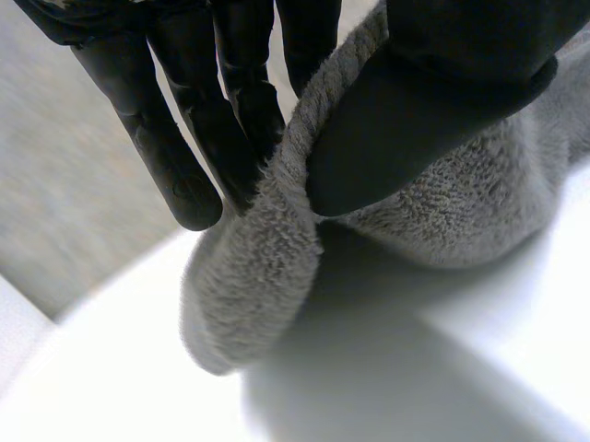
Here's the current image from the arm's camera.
What depth would a depth sensor at the camera report for the point at (268, 68)?
Around 25.7 in.
please estimate depth for the point at (25, 136)
Around 22.3 in.
I want to know how far the point at (86, 245) is from the point at (67, 122).
Around 8.1 in.
Can you measure the point at (70, 111) to the point at (268, 68)?
Around 13.3 in.
